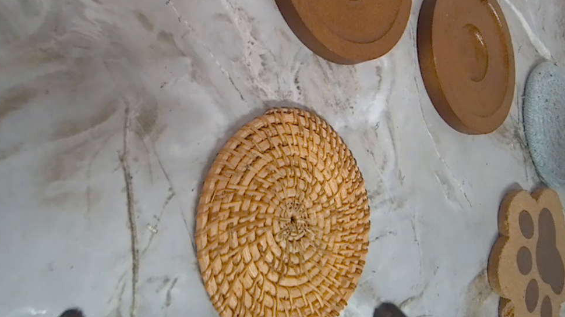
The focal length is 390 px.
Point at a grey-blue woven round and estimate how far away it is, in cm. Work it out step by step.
Pixel: (550, 116)
Opposite edges: (552, 63), (552, 186)
Apparent span = 186 - 63 = 123 px
Real span ~ 10.4 cm
Depth = focal length * real span / apparent span = 390 * 10.4 / 123 = 33.0 cm
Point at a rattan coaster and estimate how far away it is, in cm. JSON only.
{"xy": [282, 217], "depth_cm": 19.0}
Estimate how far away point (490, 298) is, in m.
0.283
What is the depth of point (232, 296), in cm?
17.2
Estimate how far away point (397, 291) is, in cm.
23.4
